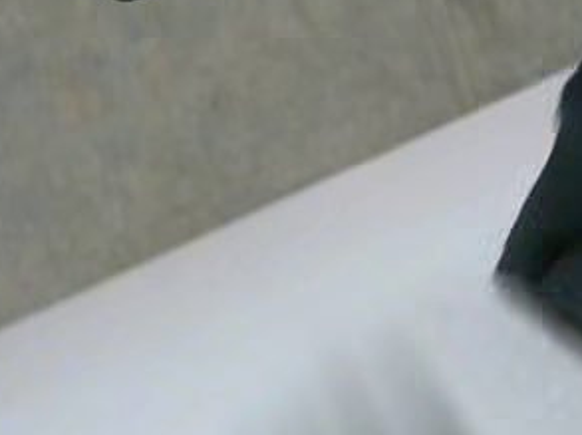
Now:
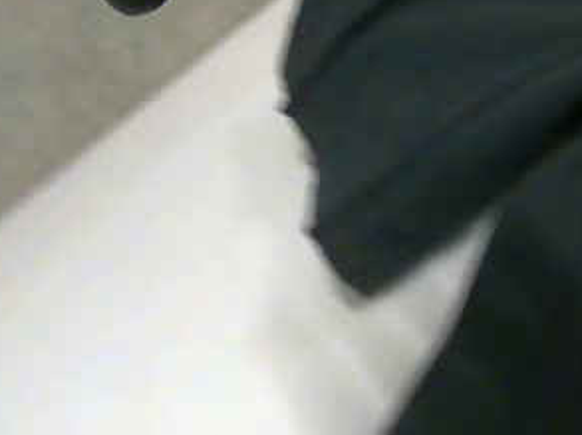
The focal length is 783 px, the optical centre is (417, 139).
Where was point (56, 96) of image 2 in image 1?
[162, 184]
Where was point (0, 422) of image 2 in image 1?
out of view
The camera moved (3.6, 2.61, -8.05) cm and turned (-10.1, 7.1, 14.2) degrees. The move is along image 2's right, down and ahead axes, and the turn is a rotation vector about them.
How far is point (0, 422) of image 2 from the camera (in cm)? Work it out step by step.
Match in image 1: out of view, so can't triangulate
Estimated depth ≈ 44.1 cm
